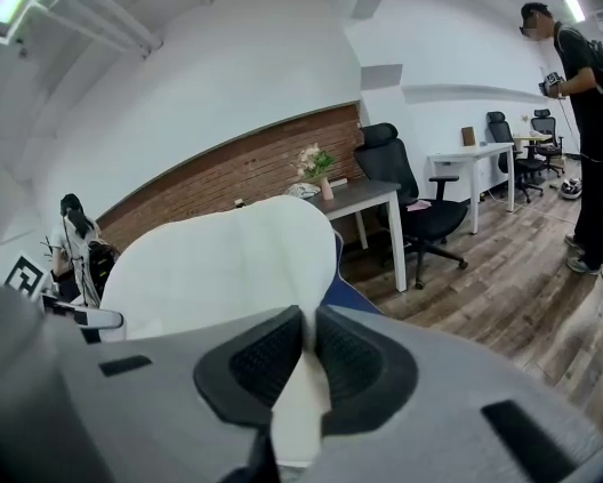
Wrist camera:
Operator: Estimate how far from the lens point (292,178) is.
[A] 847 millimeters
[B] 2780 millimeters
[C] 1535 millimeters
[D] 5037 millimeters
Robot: C
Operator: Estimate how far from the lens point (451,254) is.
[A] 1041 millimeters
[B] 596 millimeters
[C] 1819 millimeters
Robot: A
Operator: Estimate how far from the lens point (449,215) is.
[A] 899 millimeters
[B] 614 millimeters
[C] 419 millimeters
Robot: A
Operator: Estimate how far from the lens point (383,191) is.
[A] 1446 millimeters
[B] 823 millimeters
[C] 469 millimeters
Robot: B
